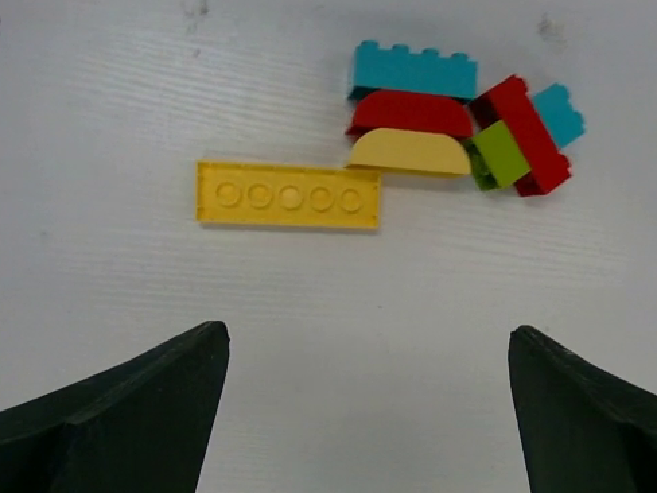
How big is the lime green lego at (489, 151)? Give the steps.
Physical span ~ 3.1 cm
Edges: (479, 133), (509, 184)
Span in the image = sqrt((509 - 479)**2 + (184 - 133)**2) = 59 px
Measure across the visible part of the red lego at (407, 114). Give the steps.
Physical span ~ 5.8 cm
Edges: (355, 113), (469, 116)
Span in the image = sqrt((469 - 355)**2 + (116 - 113)**2) = 114 px
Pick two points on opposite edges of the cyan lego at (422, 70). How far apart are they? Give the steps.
Physical span ~ 6.3 cm
Edges: (352, 69), (476, 72)
Span in the image = sqrt((476 - 352)**2 + (72 - 69)**2) = 124 px
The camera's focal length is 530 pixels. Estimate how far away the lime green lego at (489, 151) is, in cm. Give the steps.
Distance from the camera = focal length * physical span / span in the image = 530 * 3.1 / 59 = 27.8 cm
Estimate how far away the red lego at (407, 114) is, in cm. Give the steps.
Distance from the camera = focal length * physical span / span in the image = 530 * 5.8 / 114 = 27.0 cm
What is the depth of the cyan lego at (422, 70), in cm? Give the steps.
Distance from the camera = focal length * physical span / span in the image = 530 * 6.3 / 124 = 26.9 cm
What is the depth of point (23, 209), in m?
0.26
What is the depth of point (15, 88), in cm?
25.4
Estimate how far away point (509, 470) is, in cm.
32.5
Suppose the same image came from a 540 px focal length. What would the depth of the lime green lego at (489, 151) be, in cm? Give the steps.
Distance from the camera = focal length * physical span / span in the image = 540 * 3.1 / 59 = 28.4 cm
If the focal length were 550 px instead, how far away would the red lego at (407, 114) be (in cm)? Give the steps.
Distance from the camera = focal length * physical span / span in the image = 550 * 5.8 / 114 = 28.0 cm
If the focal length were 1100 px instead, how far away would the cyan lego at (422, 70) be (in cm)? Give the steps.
Distance from the camera = focal length * physical span / span in the image = 1100 * 6.3 / 124 = 55.9 cm
